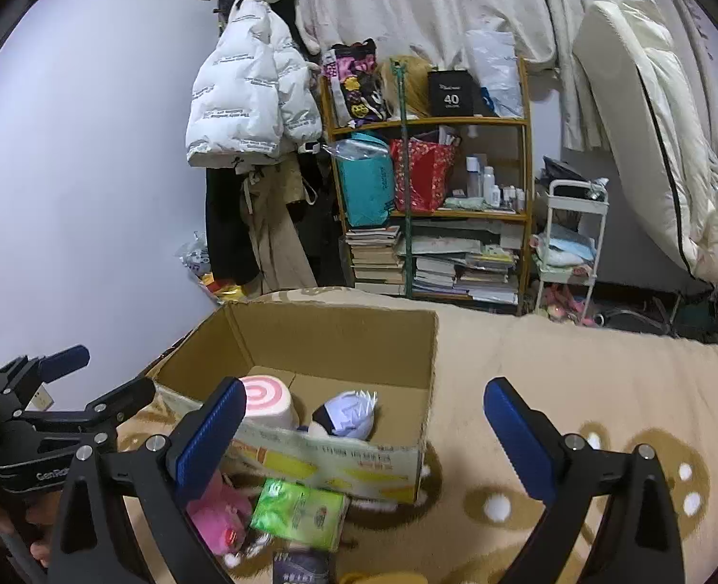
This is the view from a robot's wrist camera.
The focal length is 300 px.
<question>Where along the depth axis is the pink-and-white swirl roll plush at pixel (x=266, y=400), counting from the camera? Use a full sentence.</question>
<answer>The pink-and-white swirl roll plush at pixel (x=266, y=400) sits 26.3 cm from the camera.</answer>
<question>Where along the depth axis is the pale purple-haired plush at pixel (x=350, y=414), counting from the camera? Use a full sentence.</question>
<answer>The pale purple-haired plush at pixel (x=350, y=414) sits 23.9 cm from the camera.</answer>
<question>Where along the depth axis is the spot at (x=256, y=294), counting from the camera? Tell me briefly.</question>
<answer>The spot at (x=256, y=294) sits 115.8 cm from the camera.</answer>
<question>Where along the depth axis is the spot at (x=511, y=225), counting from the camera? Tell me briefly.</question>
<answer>The spot at (x=511, y=225) sits 94.4 cm from the camera.</answer>
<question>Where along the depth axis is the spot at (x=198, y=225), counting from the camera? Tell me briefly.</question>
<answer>The spot at (x=198, y=225) sits 112.5 cm from the camera.</answer>
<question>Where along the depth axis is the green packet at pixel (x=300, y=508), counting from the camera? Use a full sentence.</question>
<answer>The green packet at pixel (x=300, y=508) sits 19.1 cm from the camera.</answer>
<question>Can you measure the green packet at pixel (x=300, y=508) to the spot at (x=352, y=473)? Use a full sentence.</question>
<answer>Measured point to point, the green packet at pixel (x=300, y=508) and the spot at (x=352, y=473) are 6.3 cm apart.</answer>
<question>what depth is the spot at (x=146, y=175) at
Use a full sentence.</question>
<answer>In camera coordinates, the spot at (x=146, y=175) has a depth of 87.7 cm.</answer>
